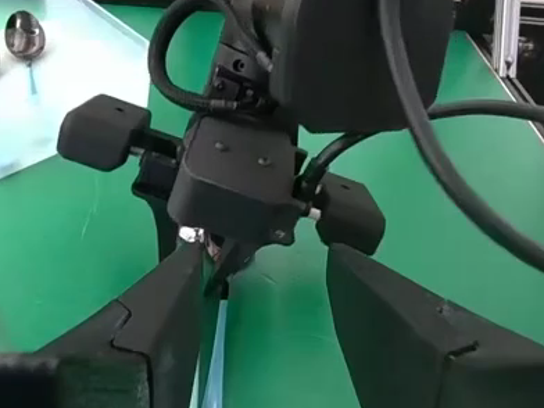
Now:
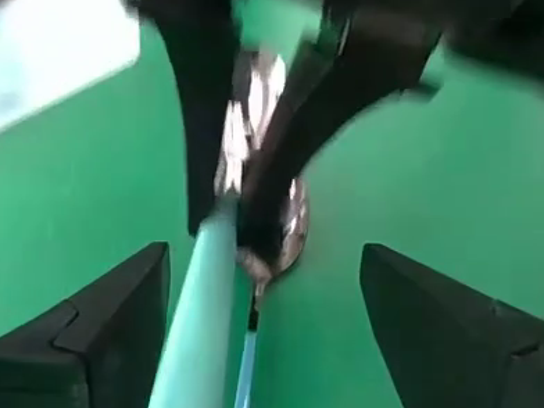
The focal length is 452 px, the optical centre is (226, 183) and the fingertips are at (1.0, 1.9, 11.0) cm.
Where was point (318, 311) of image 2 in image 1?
[267, 294]
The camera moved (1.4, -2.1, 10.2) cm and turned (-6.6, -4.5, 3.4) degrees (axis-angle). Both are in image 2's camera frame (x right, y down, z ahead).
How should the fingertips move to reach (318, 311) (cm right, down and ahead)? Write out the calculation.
In image 1: (267, 294)
Lens distortion: small
With the camera's turn undone = (267, 294) rotated by (6.6, 4.5, -3.4) degrees = (307, 237)
Disparity in y = 237 - 311 = -74 px
Pixels from centre = 237 - 183 = 54 px
Depth = (focal length * move down - pixels from centre * move ahead) / disparity = (452 * (-2.1) - 54 * 10.2) / (-74) = (-949.2 - 550.8) / (-74) = -1500 / (-74) = 20.3 cm
Right of the camera = (x - centre x) * depth / focal length = (318 - 226) * 20.3 / 452 = 4.1 cm
Down from the camera = (y - centre y) * depth / focal length = (311 - 183) * 20.3 / 452 = 5.7 cm
Offset = (right, down, depth) - fingertips = (4.1, 5.7, 20.3) - (1.0, 1.9, 11.0) = (3.1, 3.8, 9.3) cm
Between the fingers? no
